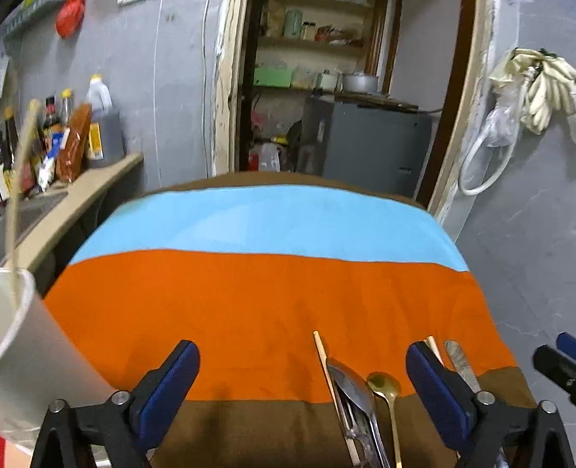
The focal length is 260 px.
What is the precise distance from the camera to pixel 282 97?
1.730m

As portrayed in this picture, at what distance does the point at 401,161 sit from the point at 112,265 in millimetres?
1164

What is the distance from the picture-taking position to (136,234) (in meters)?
0.279

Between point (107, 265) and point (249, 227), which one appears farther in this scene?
point (249, 227)

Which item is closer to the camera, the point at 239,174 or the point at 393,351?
the point at 393,351

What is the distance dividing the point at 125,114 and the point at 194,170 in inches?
10.59

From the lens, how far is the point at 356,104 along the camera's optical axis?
36.46 inches

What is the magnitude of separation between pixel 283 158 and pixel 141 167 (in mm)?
1125

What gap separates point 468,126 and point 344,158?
21.03 inches

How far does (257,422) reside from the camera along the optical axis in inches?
5.28

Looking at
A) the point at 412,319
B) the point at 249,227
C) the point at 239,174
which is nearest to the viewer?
the point at 412,319

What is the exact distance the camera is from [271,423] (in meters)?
0.134

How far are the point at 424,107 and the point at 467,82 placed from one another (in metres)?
0.548

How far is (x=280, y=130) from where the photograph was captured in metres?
1.747

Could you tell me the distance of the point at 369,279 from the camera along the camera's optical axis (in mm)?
255

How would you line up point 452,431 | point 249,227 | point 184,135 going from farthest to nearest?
1. point 184,135
2. point 249,227
3. point 452,431

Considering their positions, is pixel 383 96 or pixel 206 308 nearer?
pixel 206 308

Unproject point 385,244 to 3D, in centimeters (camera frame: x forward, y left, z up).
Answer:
(30.9, -12.1, -1.2)

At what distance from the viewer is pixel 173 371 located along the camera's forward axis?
0.266 ft

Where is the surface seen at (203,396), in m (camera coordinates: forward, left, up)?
(0.147, 0.061, -0.109)

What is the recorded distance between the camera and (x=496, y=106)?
499mm

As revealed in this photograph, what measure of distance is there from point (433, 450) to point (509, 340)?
70.5 centimetres

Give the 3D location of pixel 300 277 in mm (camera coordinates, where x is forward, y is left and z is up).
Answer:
(249, -12, -42)
